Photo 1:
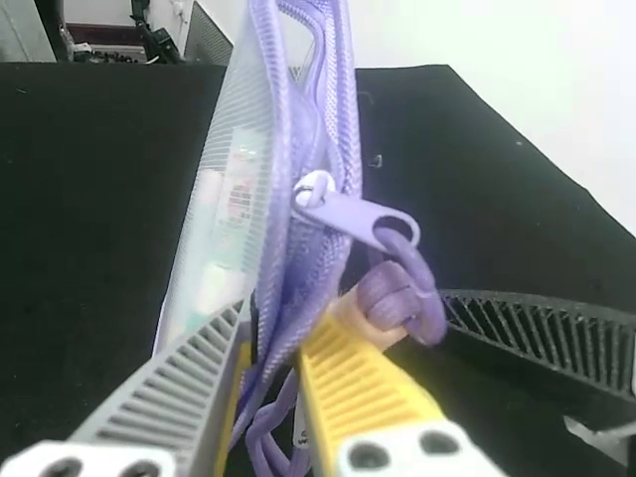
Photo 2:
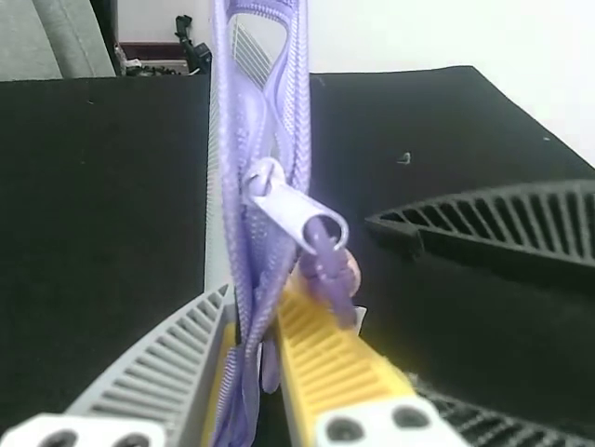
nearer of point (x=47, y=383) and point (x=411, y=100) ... point (x=47, y=383)
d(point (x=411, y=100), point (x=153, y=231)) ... 37.5 cm
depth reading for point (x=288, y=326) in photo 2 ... 11.1 cm
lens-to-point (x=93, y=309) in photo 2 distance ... 27.5 cm
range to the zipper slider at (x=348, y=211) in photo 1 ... 10.1 cm
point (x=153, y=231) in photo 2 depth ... 32.5 cm
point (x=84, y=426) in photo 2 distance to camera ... 6.9 cm
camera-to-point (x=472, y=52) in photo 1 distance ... 68.1 cm
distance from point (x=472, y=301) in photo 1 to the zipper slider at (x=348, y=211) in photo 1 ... 5.5 cm
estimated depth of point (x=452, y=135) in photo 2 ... 50.7 cm
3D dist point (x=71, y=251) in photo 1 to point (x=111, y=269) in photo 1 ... 3.0 cm
